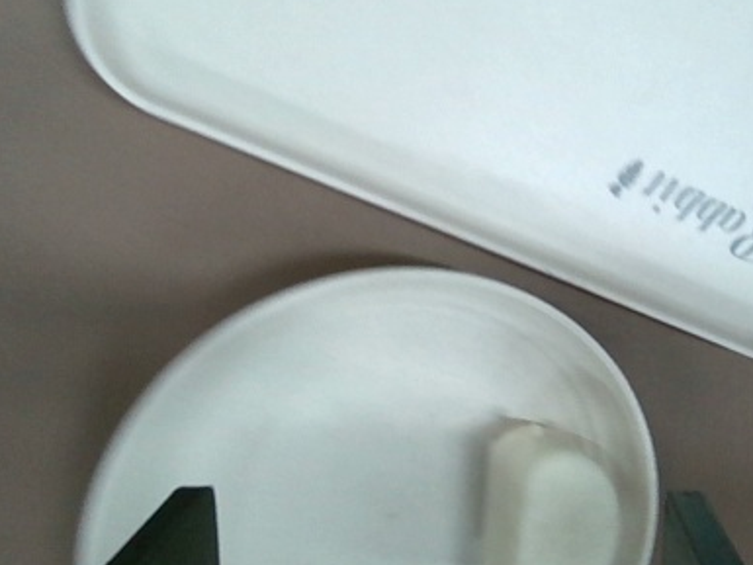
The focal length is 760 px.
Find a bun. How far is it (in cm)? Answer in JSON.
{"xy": [546, 513], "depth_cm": 25.7}
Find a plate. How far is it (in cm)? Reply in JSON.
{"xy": [304, 458], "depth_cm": 26.3}
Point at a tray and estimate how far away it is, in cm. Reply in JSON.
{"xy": [542, 26], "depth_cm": 26.5}
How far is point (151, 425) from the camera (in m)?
0.23
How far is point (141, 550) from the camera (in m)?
0.12
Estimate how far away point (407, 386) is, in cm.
26.9
